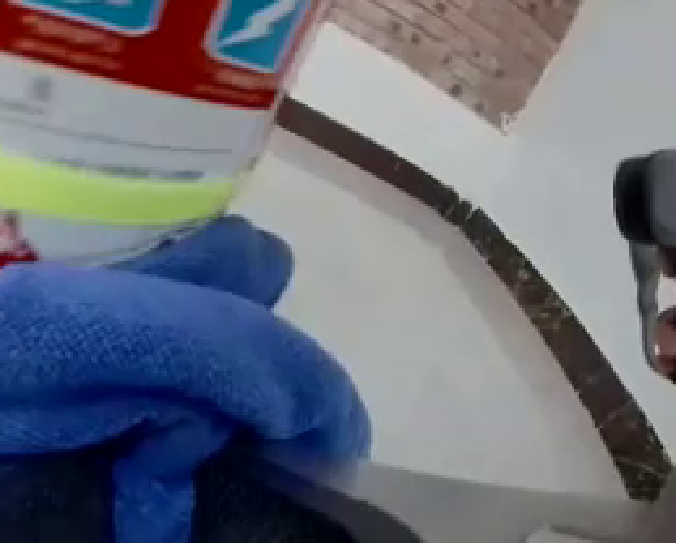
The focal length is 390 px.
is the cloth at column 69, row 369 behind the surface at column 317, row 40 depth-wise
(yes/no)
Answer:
No
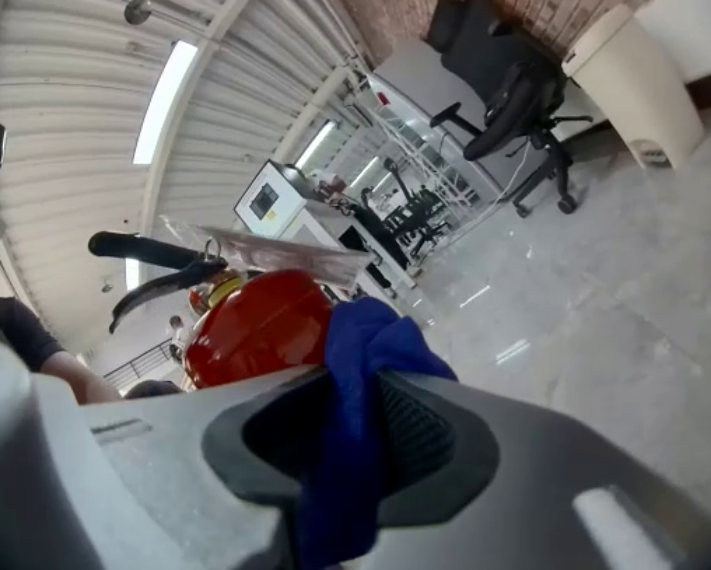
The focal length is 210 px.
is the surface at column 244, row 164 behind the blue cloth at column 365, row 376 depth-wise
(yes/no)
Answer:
Yes
